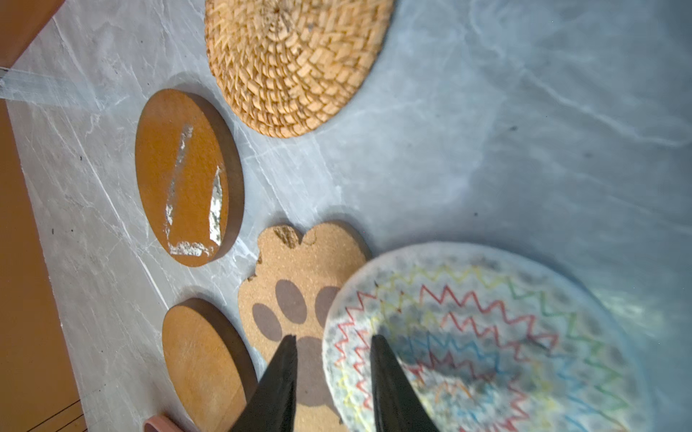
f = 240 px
Query: Quick check: how far is the point at (365,71) from the point at (328,417)?
1) 606 millimetres 2) 1177 millimetres 3) 161 millimetres 4) 313 millimetres
Result: 3
Query: ok so the point at (81,239) and the point at (529,301), which one is further away from the camera in this shot
1) the point at (81,239) 2) the point at (529,301)
Result: 1
Query: The point at (328,417) closer than the point at (61,136)?
1) No 2) Yes
Result: 2
Query: Pick the nearer of the point at (257,378) and the point at (339,50).
1) the point at (257,378) 2) the point at (339,50)
Result: 2
Query: Kindly provide the distance between the point at (339,50) and the point at (257,378).
1) 195 millimetres 2) 391 millimetres
Result: 1
Query: Is the point at (365,71) in excess of 68 millimetres from the lens?
1) Yes 2) No
Result: 1
